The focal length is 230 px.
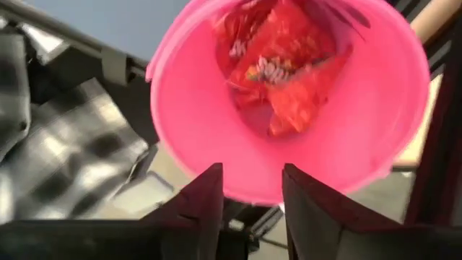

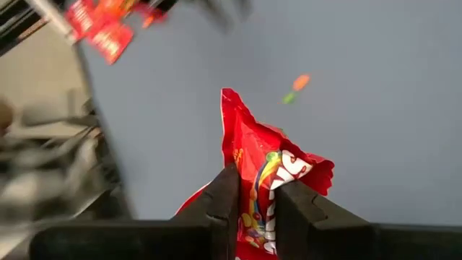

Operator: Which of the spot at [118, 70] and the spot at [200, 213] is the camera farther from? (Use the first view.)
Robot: the spot at [118, 70]
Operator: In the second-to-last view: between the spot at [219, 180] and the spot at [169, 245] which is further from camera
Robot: the spot at [219, 180]
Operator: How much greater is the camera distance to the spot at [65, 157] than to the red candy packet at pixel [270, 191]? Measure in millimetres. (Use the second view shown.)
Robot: ~410 millimetres
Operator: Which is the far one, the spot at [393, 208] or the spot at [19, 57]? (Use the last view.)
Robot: the spot at [19, 57]
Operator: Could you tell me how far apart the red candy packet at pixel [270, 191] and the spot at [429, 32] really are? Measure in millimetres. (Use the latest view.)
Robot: ~379 millimetres
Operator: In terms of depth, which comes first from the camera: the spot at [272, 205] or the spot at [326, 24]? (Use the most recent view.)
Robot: the spot at [272, 205]
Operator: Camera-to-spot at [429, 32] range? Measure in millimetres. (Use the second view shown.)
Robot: ~316 millimetres
